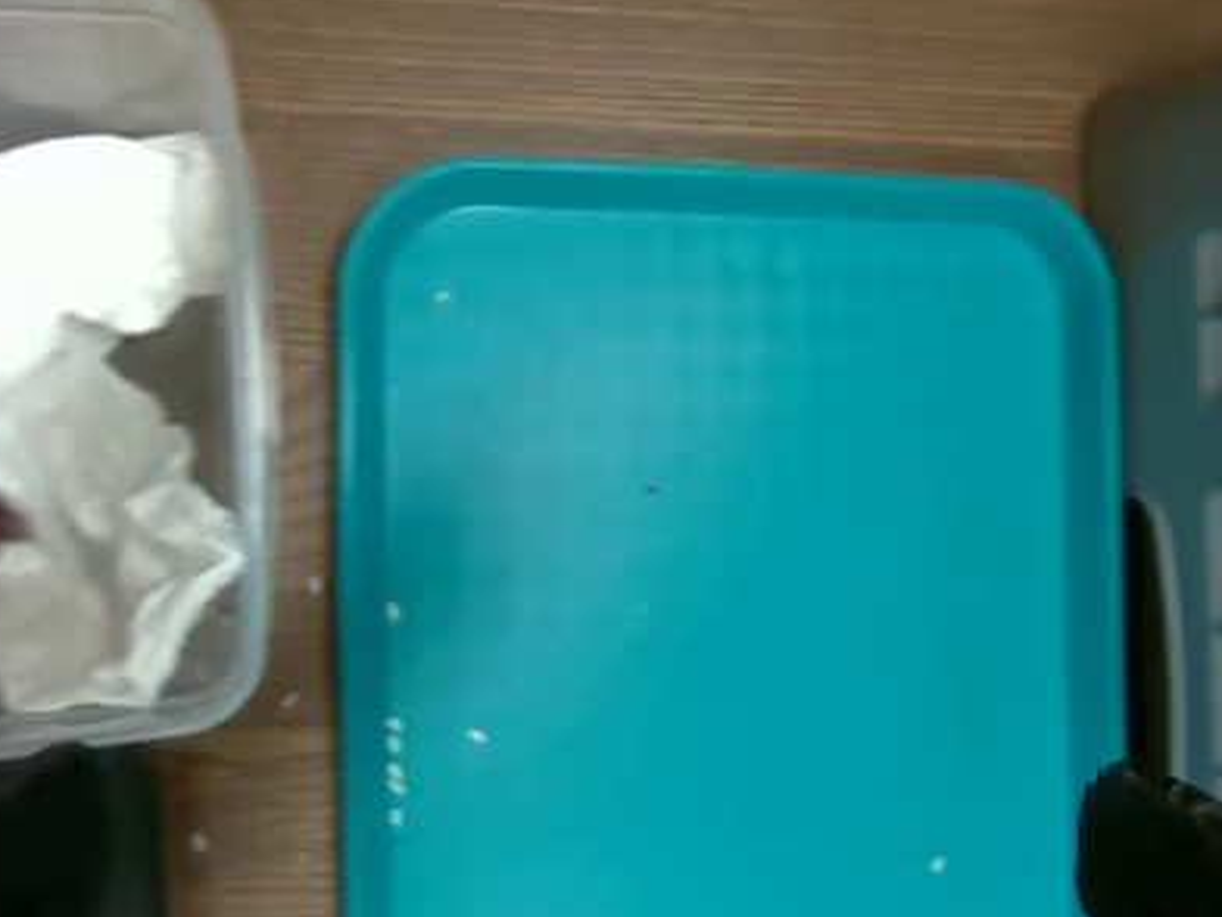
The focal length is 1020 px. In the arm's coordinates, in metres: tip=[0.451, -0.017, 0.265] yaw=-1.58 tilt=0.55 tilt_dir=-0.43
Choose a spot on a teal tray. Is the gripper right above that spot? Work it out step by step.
Teal tray: at (734, 513)
Going straight down, the gripper lands at: (410, 567)
Error right in the picture ~ 0.120 m
Error up in the picture ~ 0.020 m
Picture right, in the arm's axes = (cos(yaw), sin(yaw)) = (cos(-1.58), sin(-1.58)) = (-0.009, -1.000)
Picture up, in the arm's axes = (-sin(yaw), cos(yaw)) = (1.000, -0.009)
Move = error right * picture right + error up * picture up = 0.120 * (-0.009, -1.000) + 0.020 * (1.000, -0.009) = (0.019, -0.120) m
New position = tip + move = (0.451, -0.017) + (0.019, -0.120) = (0.470, -0.137) m
Distance to move = sqrt(0.019**2 + (-0.120)**2) = 0.121 m
Lined up (within 0.02 m)? 0.121 >= 0.02, so no
